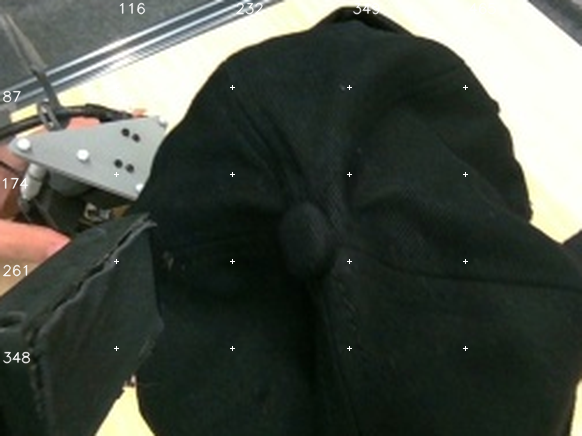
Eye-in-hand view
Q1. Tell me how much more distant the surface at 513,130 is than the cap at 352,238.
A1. The surface at 513,130 is 328 millimetres farther back.

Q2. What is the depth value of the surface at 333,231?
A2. Around 114 millimetres.

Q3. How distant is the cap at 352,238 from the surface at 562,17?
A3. Best guess: 1623 millimetres.

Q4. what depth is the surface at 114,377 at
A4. The surface at 114,377 sits about 81 millimetres away.

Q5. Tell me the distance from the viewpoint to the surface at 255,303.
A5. 152 millimetres from the camera.

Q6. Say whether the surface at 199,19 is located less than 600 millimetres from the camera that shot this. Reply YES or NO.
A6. NO.

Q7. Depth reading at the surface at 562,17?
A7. Depth: 1401 millimetres.

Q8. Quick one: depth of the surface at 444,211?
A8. Roughly 124 millimetres from the viewpoint.

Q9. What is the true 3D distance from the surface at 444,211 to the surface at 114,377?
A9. Straight line: 83 millimetres.

